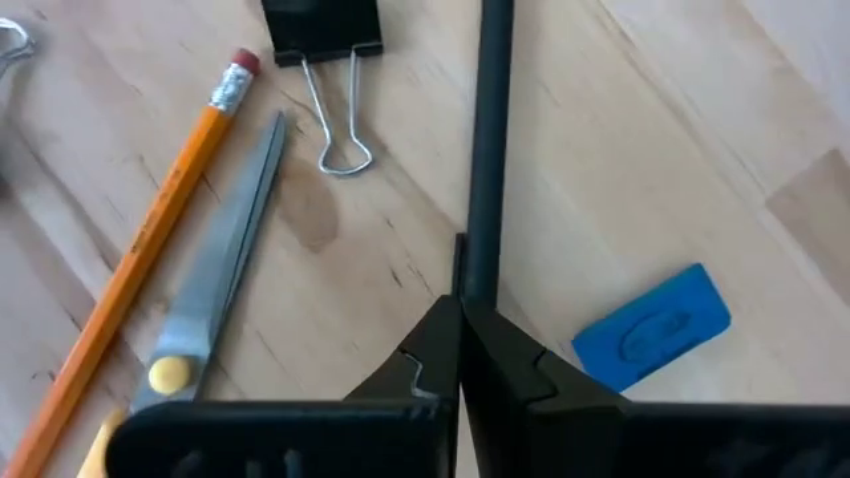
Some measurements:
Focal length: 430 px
Should you shift left or right to be lined up with the orange pencil?
Left.
In this wrist-cam shot, is the black clip right of the fingers?
No.
What is the current distance between the fingertips and the blue block (mm)?
Around 59 mm.
how far forward along the tool axis is the orange pencil relative to the finger tips
[mm]
Around 18 mm.
sideways and vertical correction to aim the gripper at the black pen (mm)?
Right: 8 mm; up: 39 mm.
Q: Based on the wrist camera image, which vertical direction must the end effector shift to point directly at the orange pencil?
Up.
